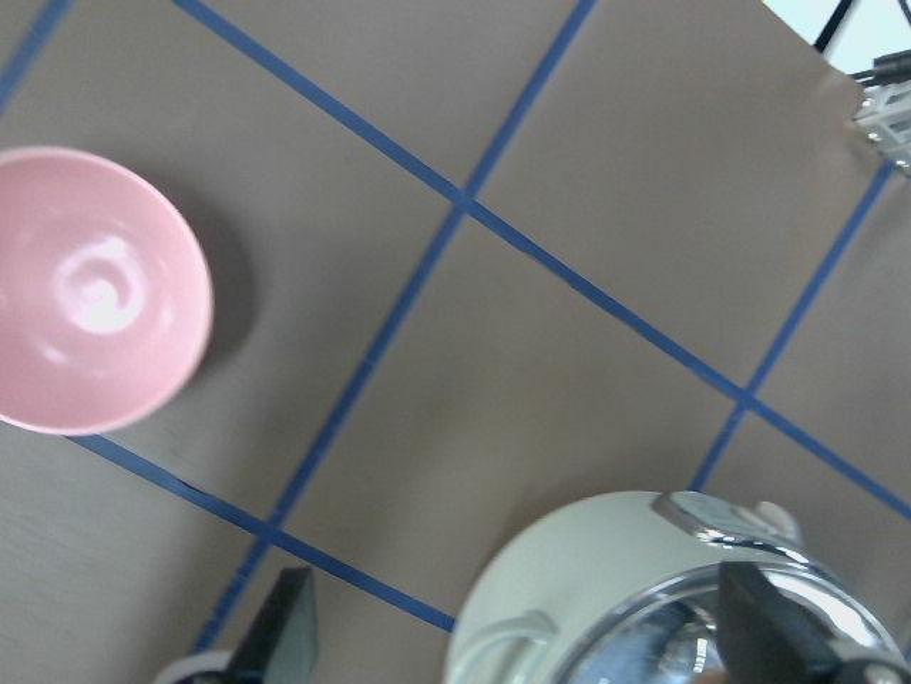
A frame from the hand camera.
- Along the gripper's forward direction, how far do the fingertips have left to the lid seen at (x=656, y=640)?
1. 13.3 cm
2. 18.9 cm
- 2. 18.9 cm
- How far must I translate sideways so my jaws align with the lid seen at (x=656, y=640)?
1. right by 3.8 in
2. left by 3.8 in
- 1. right by 3.8 in
